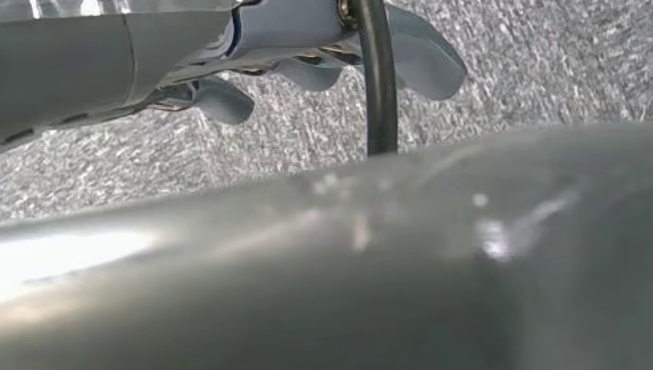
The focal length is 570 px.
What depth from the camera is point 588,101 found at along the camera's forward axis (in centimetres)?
63.0

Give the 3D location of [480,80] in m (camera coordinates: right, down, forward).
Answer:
(0.179, -0.121, 0.678)

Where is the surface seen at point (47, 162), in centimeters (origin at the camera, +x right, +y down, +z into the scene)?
(-47.5, -3.8, 96.1)

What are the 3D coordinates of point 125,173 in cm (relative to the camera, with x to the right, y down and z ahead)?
(-31.5, -1.8, 89.0)

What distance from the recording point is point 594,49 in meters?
0.632

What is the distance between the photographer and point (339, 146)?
29.49 inches

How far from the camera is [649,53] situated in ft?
2.001

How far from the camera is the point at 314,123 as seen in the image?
764mm

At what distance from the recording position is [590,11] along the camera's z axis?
63.6cm

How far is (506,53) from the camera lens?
0.668m

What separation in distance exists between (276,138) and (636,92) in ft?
1.423

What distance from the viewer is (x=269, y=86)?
2.606ft

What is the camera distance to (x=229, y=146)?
0.815 metres
